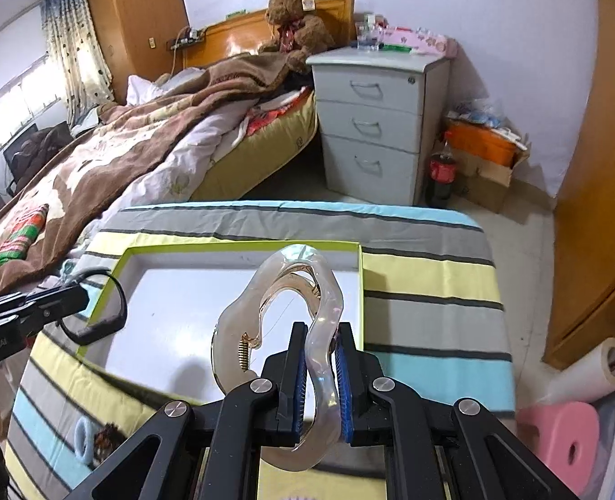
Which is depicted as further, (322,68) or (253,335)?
(322,68)

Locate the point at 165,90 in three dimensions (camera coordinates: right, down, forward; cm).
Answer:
(-87.8, -98.4, 133.5)

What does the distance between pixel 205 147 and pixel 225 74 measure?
0.48m

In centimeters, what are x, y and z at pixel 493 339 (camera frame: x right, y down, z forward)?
(16.1, 7.7, 19.2)

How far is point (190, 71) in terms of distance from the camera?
1.50 metres

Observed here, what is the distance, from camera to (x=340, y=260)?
261 millimetres

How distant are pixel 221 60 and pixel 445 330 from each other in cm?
192.5

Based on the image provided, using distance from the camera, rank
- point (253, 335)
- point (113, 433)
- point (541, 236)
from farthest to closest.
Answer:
point (541, 236), point (113, 433), point (253, 335)

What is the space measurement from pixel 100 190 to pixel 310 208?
63.7 centimetres

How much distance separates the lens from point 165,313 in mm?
258

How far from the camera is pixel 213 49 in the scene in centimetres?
145.8

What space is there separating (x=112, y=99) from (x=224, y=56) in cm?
133.1

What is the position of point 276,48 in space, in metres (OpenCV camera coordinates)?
(-0.140, -0.859, 0.949)

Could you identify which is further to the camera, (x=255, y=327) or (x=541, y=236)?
(x=541, y=236)

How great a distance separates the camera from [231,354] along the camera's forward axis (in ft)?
0.30

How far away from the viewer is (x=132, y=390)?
0.667ft

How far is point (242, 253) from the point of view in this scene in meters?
0.27

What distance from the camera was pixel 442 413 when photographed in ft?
0.21

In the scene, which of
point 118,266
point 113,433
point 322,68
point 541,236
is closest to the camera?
point 113,433

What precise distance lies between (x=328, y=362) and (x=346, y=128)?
95.2cm

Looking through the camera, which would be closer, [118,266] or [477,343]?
[477,343]

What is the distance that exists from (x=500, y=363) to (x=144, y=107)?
1.63 m

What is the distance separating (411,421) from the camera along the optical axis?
0.06 meters
